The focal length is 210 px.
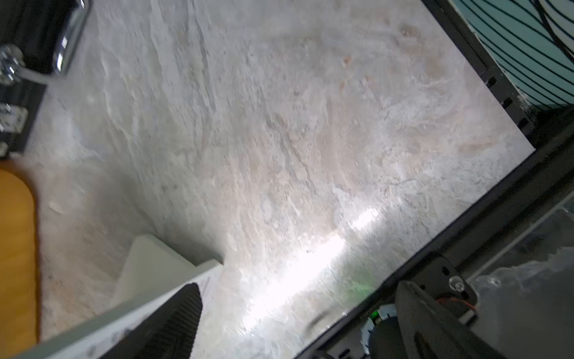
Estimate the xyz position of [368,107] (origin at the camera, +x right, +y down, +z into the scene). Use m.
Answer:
(0.093, -0.076, 0.231)

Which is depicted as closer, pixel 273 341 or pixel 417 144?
pixel 417 144

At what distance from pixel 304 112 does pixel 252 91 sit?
0.063 m

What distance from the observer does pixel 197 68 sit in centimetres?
23.6

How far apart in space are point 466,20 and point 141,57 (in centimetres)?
36.6

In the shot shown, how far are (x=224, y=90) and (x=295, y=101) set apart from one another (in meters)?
0.081

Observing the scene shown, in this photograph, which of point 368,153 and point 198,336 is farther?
point 198,336

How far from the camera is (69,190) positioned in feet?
0.828

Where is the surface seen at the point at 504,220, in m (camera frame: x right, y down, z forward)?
(0.250, 0.044, 0.226)

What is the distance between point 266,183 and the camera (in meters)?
0.241

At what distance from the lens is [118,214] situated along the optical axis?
0.251 meters

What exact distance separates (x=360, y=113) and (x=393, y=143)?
0.050 metres

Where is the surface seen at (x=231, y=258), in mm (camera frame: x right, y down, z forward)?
(-65, 88, 249)

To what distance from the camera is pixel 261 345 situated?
0.254 meters

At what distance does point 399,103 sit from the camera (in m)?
0.229

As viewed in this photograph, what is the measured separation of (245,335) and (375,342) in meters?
0.150

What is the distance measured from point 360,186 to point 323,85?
116 millimetres

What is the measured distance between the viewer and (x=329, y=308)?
0.248 m

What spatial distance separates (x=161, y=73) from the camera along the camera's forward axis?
0.238 m

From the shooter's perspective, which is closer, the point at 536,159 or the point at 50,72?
the point at 536,159

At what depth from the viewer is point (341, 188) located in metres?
0.238
